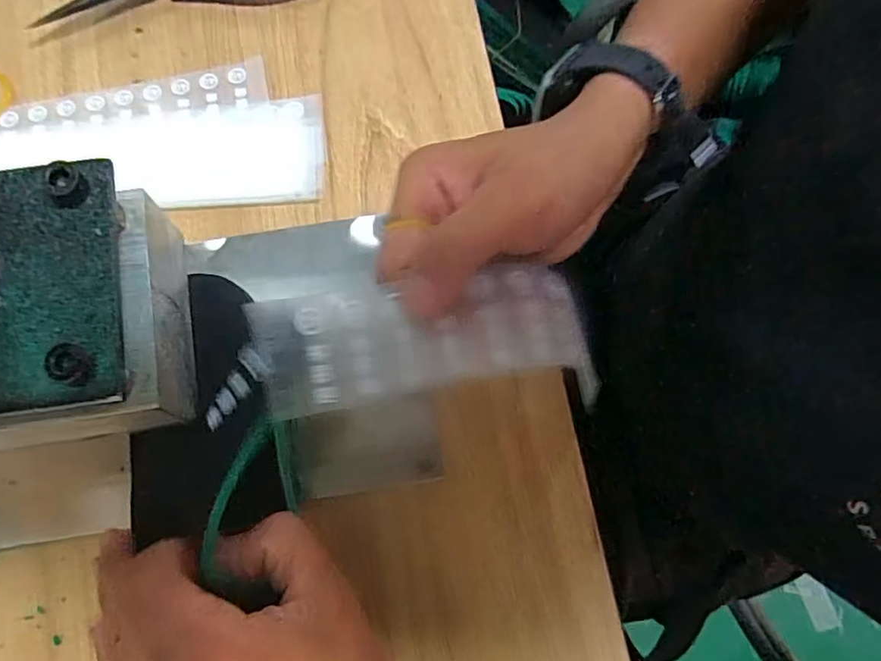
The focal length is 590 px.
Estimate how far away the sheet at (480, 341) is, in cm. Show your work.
Opposite edges: (253, 354), (583, 327)
True span ≈ 12.2 cm
Span in the image = √((583 − 253)² + (354 − 327)²) = 331 px
Distance = focal length × true span / span in the image = 590 × 12.2 / 331 = 21.7 cm
